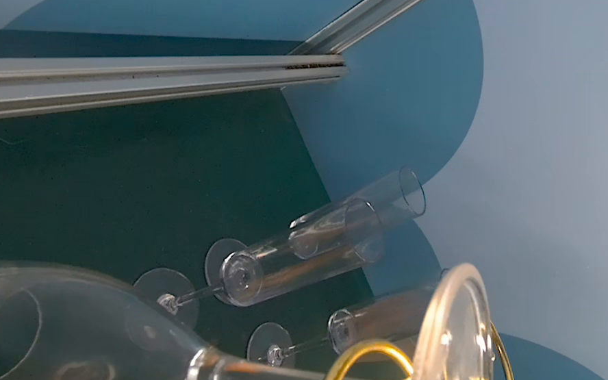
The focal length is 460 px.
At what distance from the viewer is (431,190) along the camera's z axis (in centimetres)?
69.1

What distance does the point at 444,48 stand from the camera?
61.2cm

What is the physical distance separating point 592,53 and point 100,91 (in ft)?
1.754

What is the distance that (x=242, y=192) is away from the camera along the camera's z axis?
0.593 m

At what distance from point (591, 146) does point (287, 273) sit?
17.08 inches

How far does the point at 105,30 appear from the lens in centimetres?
45.8

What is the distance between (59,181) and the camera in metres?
0.448

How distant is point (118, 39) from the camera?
18.86 inches

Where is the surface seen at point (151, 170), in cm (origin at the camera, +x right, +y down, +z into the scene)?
(-14.5, -2.2, 51.4)

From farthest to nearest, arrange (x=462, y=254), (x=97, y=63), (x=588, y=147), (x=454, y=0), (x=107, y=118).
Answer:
(x=462, y=254)
(x=454, y=0)
(x=588, y=147)
(x=107, y=118)
(x=97, y=63)

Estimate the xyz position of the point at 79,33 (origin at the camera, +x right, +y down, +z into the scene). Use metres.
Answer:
(-0.185, -0.130, 0.443)

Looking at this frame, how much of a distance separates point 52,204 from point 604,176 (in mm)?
605

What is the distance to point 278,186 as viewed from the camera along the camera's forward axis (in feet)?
2.099

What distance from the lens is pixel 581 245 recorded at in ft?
1.925

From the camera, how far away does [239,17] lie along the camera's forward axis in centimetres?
54.2

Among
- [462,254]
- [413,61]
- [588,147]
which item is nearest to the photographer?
[588,147]

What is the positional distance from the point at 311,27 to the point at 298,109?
0.489 feet

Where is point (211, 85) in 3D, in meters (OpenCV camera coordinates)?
(-0.091, -0.106, 0.518)

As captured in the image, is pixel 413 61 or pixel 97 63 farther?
pixel 413 61

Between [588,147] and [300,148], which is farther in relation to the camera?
[300,148]

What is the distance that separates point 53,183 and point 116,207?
54 mm

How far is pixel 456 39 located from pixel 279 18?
0.240 m

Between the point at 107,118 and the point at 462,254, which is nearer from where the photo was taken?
the point at 107,118
